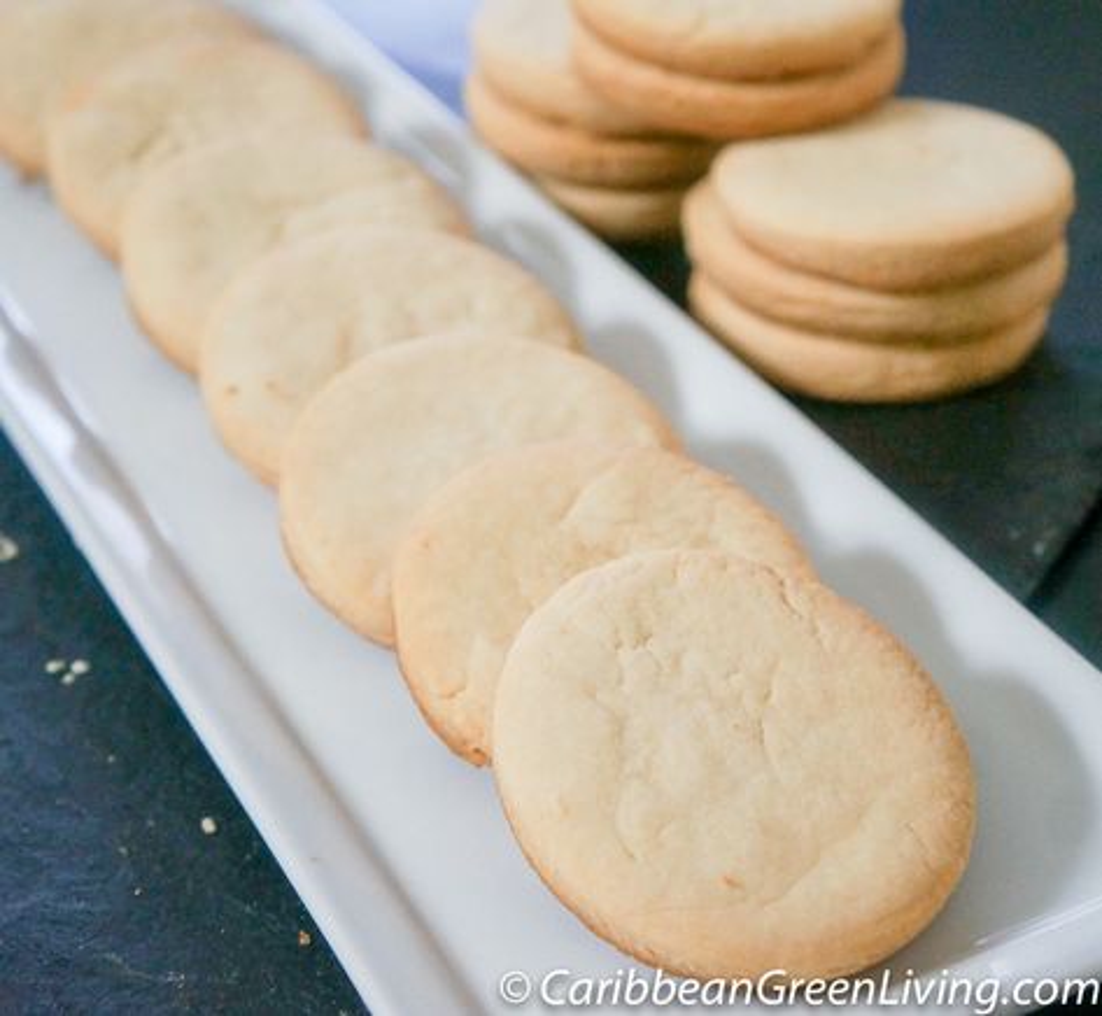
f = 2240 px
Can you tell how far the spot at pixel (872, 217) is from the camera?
37.7 cm.
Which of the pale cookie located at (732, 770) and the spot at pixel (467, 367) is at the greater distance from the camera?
The spot at pixel (467, 367).
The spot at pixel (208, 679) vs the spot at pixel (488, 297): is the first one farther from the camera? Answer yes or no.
No.
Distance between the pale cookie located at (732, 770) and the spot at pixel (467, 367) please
9.0 cm.
